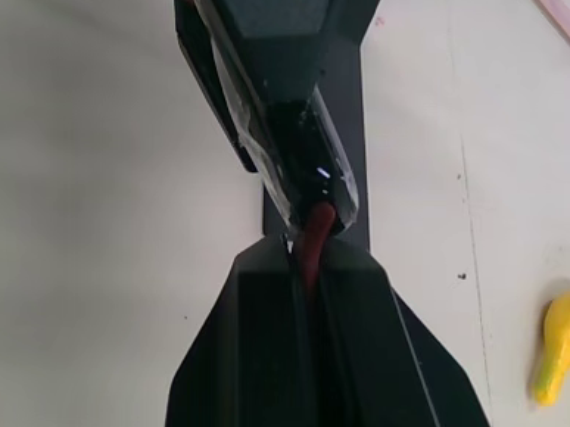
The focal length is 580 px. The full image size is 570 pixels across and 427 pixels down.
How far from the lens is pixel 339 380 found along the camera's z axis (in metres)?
0.064

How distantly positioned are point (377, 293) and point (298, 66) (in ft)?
0.100

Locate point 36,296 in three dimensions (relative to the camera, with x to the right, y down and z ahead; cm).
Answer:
(-6.7, 2.3, 15.1)

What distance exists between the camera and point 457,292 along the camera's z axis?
0.974ft

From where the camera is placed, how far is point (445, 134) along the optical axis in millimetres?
312

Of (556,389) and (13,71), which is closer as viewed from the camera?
(13,71)

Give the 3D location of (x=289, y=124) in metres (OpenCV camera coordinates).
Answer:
(0.000, -0.012, 0.077)

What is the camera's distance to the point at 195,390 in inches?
2.53

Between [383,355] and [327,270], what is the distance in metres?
0.014

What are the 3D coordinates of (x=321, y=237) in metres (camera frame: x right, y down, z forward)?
(0.005, 0.003, 0.079)

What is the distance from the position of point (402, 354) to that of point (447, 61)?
288 mm

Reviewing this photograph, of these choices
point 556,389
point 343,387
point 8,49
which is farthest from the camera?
point 556,389

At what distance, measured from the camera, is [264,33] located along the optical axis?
0.072 meters

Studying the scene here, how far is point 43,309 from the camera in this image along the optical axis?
0.499 feet

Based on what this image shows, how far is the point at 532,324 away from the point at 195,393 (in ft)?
1.053

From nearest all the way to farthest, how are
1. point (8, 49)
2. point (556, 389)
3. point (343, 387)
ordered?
point (343, 387), point (8, 49), point (556, 389)

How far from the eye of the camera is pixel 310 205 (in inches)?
3.16

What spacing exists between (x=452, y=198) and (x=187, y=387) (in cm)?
26.2

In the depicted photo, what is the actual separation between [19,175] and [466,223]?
0.232m

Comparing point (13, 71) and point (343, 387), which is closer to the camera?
point (343, 387)

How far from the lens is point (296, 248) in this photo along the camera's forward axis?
0.079 meters

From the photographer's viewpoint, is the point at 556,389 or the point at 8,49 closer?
the point at 8,49

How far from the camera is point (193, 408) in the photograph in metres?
0.062
